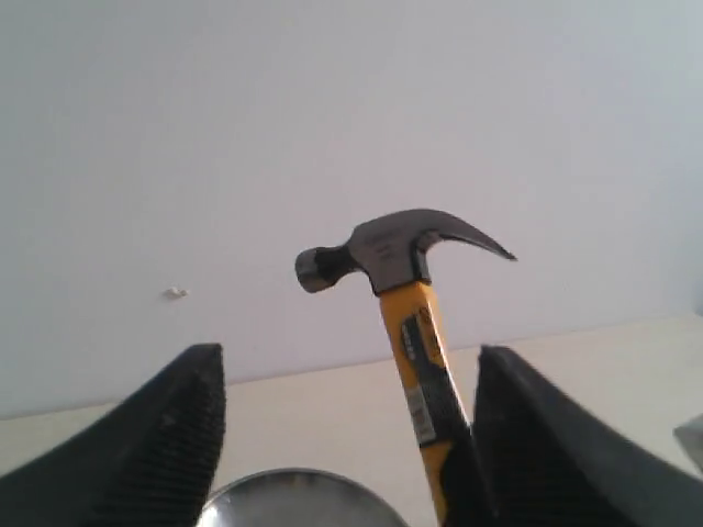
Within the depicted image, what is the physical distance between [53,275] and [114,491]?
51.6 centimetres

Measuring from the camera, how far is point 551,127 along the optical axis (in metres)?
0.677

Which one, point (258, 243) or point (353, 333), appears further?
point (353, 333)

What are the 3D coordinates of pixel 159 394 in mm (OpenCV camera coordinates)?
(-32, 26, 91)

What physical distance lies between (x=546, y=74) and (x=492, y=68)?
0.256ft

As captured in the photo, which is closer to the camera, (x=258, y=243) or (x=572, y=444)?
(x=572, y=444)

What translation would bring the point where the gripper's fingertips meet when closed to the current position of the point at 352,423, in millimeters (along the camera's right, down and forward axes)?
(1, 175, 488)

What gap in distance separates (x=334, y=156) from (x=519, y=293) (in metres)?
0.375

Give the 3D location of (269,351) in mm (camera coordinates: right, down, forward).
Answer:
(-97, 136, 654)

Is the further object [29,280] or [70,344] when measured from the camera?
[70,344]

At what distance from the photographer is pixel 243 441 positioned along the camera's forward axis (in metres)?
0.561

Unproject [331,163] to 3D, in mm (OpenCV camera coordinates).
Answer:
(-20, -82, 579)

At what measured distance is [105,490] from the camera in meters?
0.065

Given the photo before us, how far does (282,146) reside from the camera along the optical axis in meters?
0.550

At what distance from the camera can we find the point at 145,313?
22.40 inches

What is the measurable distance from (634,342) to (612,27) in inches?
19.42

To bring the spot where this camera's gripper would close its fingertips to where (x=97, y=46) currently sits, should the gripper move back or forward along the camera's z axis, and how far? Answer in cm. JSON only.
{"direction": "forward", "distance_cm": 33.1}

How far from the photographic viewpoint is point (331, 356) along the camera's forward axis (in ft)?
2.281

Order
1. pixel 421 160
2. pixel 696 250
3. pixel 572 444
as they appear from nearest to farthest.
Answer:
pixel 572 444
pixel 421 160
pixel 696 250

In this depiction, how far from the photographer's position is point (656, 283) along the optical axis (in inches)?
35.71

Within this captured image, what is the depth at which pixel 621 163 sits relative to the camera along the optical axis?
751 millimetres

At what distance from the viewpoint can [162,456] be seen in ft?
0.272

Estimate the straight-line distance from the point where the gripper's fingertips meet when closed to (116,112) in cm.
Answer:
43.7

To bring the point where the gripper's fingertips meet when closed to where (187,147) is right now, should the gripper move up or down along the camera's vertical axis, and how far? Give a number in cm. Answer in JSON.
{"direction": "up", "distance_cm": 11.9}

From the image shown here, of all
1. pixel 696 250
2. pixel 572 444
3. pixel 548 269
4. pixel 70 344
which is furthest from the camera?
pixel 696 250

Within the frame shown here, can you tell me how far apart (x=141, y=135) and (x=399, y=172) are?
27.6 centimetres

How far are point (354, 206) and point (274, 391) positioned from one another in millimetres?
239
